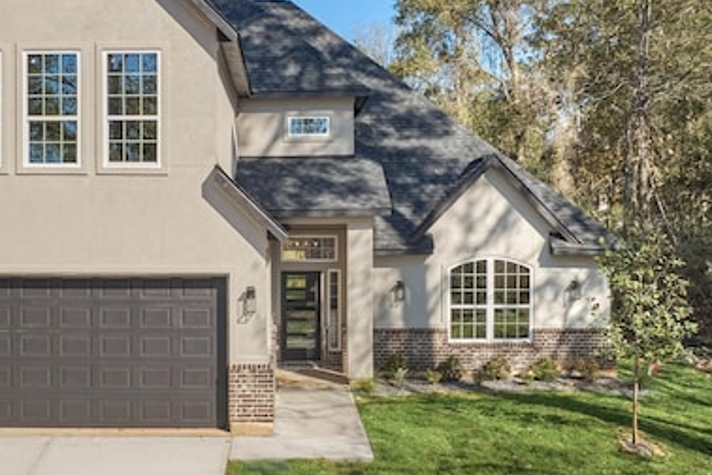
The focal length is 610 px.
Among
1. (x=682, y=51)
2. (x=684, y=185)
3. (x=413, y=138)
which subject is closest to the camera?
(x=413, y=138)

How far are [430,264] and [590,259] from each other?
3.62 m

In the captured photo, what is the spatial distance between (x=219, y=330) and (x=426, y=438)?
372 cm

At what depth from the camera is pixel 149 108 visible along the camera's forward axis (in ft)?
31.5

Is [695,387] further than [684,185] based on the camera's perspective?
No

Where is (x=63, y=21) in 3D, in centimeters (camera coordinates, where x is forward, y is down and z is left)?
(920, -352, 476)

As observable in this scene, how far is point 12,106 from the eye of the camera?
9.15m

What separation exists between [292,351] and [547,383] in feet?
18.0

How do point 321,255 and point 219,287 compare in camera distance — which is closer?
point 219,287

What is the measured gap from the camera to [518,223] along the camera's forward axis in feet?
47.4

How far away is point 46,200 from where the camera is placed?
30.4 ft

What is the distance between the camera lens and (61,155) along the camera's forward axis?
30.7 feet

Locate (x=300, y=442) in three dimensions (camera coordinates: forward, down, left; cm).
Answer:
(966, 319, 91)

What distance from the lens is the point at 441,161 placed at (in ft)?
51.2

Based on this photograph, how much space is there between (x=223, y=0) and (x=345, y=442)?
11350mm

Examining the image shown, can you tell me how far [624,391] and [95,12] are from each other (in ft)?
41.4

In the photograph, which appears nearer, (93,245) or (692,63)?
(93,245)

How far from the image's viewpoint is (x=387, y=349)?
1399 centimetres

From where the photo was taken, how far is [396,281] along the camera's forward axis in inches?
550

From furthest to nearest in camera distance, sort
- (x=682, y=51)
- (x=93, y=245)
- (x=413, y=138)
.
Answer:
(x=682, y=51) > (x=413, y=138) > (x=93, y=245)

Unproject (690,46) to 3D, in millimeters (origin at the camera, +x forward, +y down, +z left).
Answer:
(21419, -6192, -10543)

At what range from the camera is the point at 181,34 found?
951cm

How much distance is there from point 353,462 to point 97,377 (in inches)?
169
